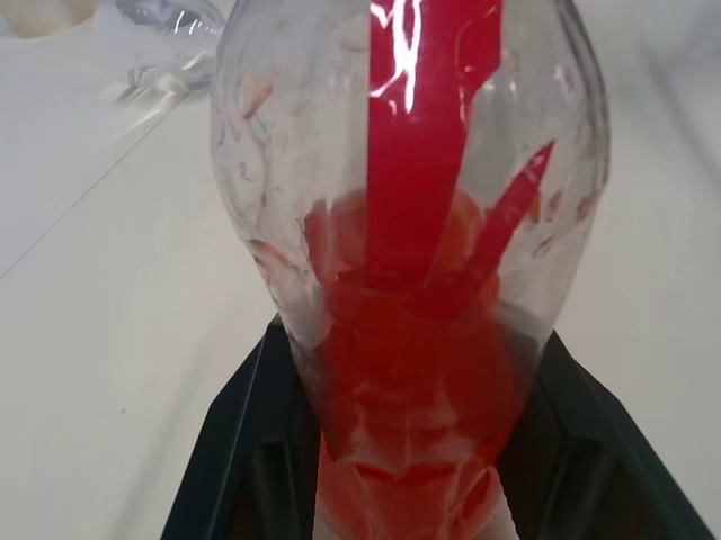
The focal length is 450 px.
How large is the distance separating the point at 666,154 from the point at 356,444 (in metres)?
0.212

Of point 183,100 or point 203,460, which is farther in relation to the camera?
point 183,100

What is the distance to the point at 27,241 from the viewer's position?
24.6 cm

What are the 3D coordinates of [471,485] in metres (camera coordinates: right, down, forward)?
(0.018, 0.036, 0.073)

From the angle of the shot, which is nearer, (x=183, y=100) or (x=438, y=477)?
(x=438, y=477)

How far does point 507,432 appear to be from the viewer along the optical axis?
69 mm

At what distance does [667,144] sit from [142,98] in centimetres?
34.8

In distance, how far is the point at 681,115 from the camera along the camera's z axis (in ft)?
0.726

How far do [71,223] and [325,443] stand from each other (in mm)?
246

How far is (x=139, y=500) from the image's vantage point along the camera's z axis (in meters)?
0.140

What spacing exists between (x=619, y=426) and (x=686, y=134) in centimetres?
21.0

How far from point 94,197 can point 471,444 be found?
0.900 ft

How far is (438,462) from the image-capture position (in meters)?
0.068

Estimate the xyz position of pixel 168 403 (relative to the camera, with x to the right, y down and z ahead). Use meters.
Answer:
(-0.071, 0.049, 0.162)

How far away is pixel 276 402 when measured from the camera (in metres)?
0.063

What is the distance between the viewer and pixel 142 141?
30.0cm

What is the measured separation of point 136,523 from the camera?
135 millimetres

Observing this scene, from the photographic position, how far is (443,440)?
6.6 centimetres

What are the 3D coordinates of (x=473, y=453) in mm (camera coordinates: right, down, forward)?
(18, 28, 68)
